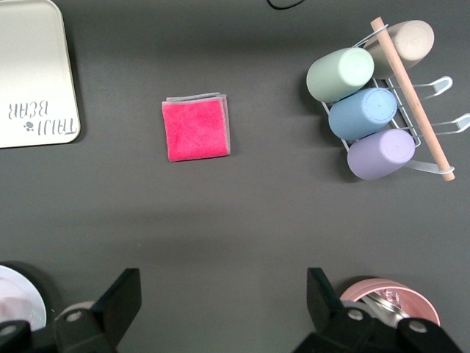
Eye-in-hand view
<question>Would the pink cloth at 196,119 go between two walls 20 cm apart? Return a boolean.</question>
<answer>True</answer>
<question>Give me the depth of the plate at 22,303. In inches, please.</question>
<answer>23.6 in.</answer>
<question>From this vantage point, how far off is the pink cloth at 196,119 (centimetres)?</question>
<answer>54.1 cm.</answer>
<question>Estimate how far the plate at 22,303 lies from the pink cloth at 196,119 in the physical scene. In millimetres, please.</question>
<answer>539 mm.</answer>
